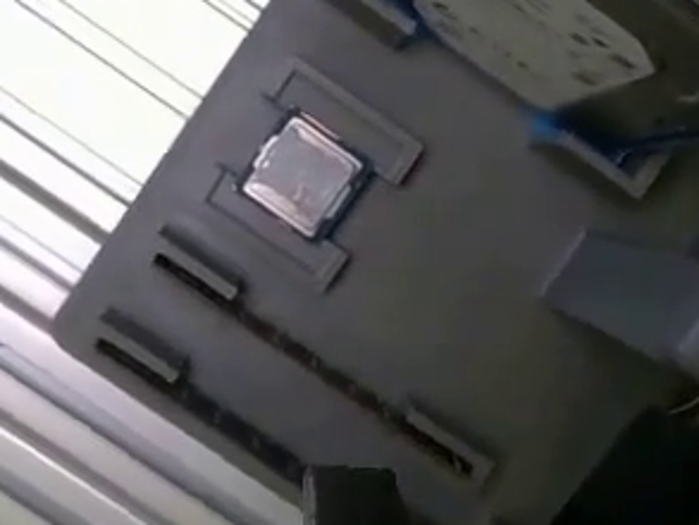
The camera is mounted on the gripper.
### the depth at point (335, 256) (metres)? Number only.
0.338

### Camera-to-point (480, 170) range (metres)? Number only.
0.347

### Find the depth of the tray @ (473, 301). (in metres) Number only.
0.352

